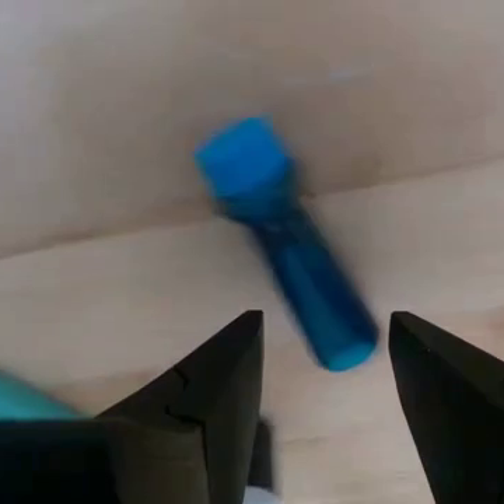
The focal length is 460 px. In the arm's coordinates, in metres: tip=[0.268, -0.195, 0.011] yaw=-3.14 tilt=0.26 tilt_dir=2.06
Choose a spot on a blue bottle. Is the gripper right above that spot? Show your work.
Blue bottle: pixel (287, 238)
Going straight down, the gripper lands at: (329, 334)
Gap right in the image ≈ -0.009 m
Gap up in the image ≈ 0.023 m
Image right, in the arm's axes = (cos(yaw), sin(yaw)) = (cos(-3.14), sin(-3.14)) = (-1.000, -0.002)
Image up, in the arm's axes = (-sin(yaw), cos(yaw)) = (0.002, -1.000)
Move = gap right * image right + gap up * image up = -0.009 * (-1.000, -0.002) + 0.023 * (0.002, -1.000) = (0.009, -0.023) m
Target = tip + move = (0.268, -0.195) + (0.009, -0.023) = (0.277, -0.218) m
Distance to move = sqrt(0.009^2 + (-0.023)^2) = 0.025 m
Lined up (within 0.02 m)? 0.025 >= 0.02, so no
